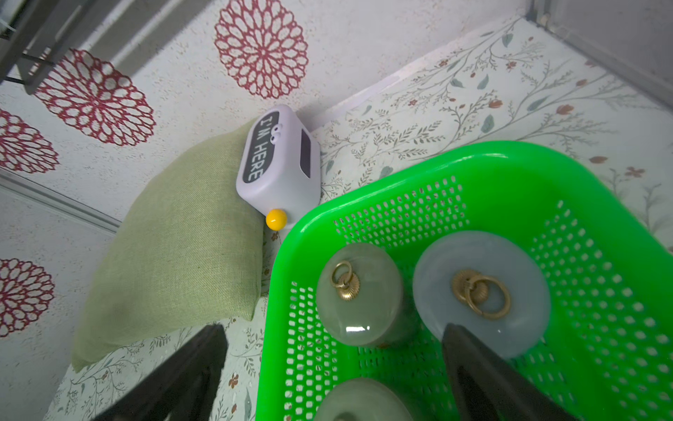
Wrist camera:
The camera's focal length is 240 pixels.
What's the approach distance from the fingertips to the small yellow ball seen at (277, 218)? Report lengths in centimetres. around 23.6 cm
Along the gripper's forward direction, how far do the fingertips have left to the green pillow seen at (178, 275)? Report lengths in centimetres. around 19.0 cm
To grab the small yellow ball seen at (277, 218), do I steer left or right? left
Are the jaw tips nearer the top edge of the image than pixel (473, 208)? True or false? false
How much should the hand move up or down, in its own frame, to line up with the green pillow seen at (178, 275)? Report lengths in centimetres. 14.0 cm down
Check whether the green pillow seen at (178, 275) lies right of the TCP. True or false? false
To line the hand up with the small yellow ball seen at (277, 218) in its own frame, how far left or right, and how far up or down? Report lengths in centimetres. 8.5 cm left, 8.0 cm down
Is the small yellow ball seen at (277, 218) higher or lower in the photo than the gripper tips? higher
